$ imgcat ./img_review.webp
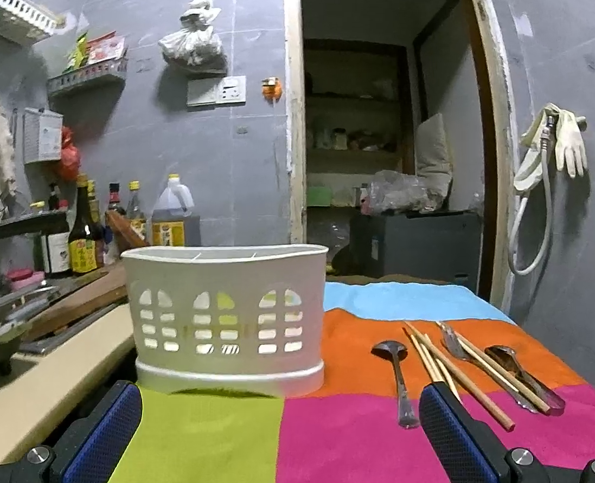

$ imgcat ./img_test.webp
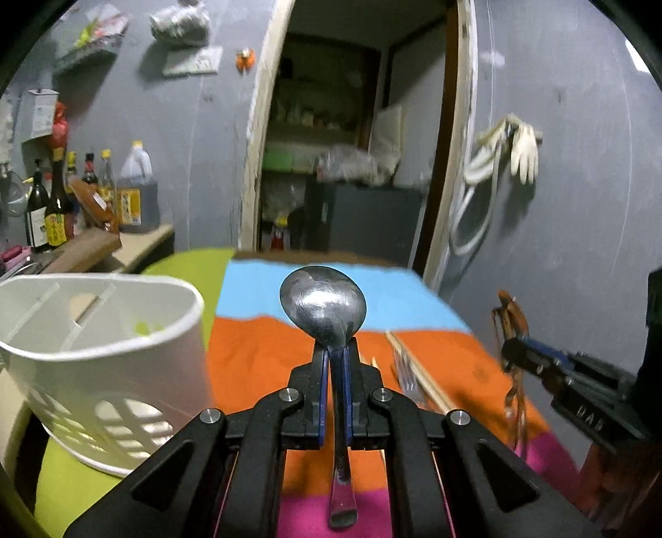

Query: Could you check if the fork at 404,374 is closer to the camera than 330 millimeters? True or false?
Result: true
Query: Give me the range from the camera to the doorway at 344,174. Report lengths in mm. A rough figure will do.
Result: 1206 millimeters
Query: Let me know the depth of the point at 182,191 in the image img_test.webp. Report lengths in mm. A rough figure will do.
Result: 603 millimeters
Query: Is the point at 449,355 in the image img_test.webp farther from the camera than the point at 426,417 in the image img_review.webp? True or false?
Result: true
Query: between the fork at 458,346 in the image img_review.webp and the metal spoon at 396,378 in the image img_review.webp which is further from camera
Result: the fork
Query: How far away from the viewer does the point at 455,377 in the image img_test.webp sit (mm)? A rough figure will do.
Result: 245 millimeters
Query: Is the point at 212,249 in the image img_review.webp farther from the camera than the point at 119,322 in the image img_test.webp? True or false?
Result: true
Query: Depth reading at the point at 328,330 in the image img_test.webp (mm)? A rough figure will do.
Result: 115 millimeters
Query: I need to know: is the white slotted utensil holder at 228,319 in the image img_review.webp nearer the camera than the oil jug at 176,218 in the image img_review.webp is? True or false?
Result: true
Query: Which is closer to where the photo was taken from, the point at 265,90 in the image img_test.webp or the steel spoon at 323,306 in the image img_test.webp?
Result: the steel spoon at 323,306 in the image img_test.webp
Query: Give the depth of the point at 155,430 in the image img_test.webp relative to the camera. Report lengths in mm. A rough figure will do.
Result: 83 millimeters
